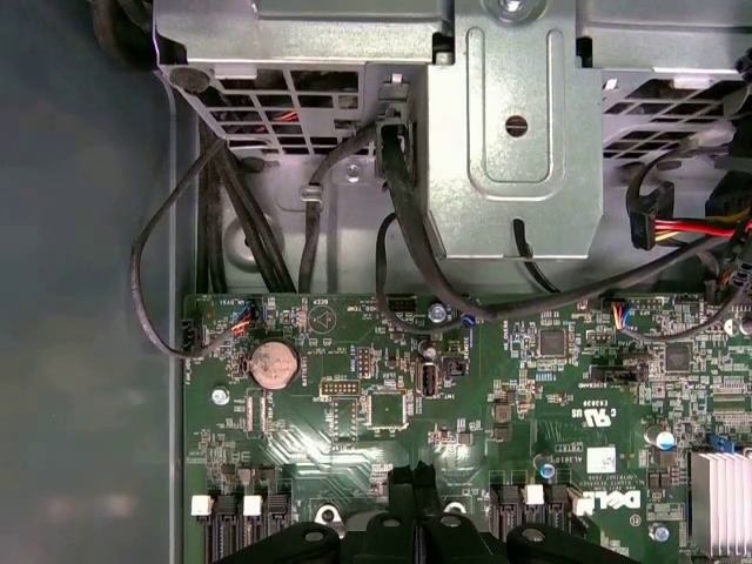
First claim: the coin battery seen at <273, 366> is closer to the camera than the grey drive cage. Second claim: the grey drive cage is closer to the camera than the coin battery seen at <273, 366>. Which should be accepted, the second claim or the first claim? the second claim
After swapping the grey drive cage with the coin battery seen at <273, 366>, is the grey drive cage on the left or right side of the coin battery seen at <273, 366>, as seen by the camera? left
Which way, right or left, should you tell someone standing behind the camera and facing the same way to turn so the grey drive cage is straight ahead? right
If the screen darkens row by row starting at the bottom, which of the grey drive cage or the coin battery seen at <273, 366> goes dark first? the coin battery
Suppose the image is mirrored top-to-bottom; is the coin battery seen at <273, 366> then positioned lower in it than the grey drive cage? no
